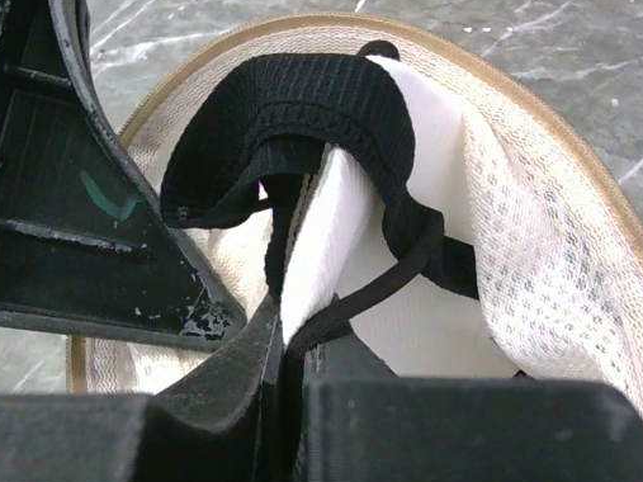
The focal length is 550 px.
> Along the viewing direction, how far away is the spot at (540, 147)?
0.138 meters
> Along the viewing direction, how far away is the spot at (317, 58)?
0.107 meters
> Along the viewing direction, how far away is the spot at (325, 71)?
0.106 meters
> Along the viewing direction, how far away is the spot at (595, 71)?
0.304 meters
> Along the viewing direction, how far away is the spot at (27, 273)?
0.141 meters
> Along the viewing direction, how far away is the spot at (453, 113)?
0.121 meters
